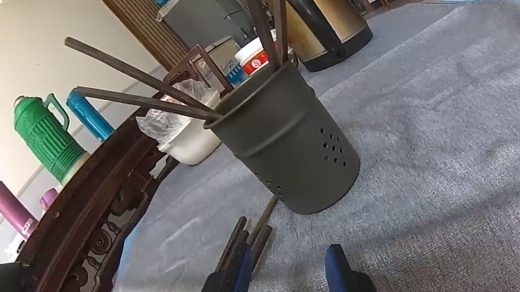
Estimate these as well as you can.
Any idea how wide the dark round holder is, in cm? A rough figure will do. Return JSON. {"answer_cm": 7}
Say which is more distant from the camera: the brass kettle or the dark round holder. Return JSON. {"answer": "brass kettle"}
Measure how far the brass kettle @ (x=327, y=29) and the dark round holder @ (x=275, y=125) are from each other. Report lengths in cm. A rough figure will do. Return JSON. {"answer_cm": 30}
